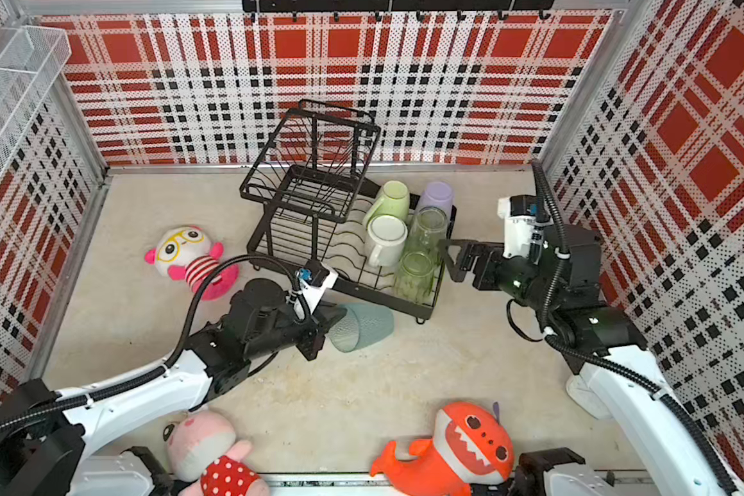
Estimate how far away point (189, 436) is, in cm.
75.1
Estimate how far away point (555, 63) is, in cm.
104.7
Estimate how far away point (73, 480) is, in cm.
43.6
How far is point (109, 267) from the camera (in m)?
1.039
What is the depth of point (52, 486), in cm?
41.4
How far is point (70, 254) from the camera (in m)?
1.121
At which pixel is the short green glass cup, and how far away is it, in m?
(417, 289), 0.935 m
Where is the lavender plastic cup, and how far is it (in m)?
(437, 193), 0.979 m
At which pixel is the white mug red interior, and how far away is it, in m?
(387, 235), 0.966 m
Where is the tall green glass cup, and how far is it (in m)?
(422, 251), 0.926 m
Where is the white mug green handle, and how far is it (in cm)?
(394, 199), 101.1 cm
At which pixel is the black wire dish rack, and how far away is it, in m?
(312, 167), 1.127 m
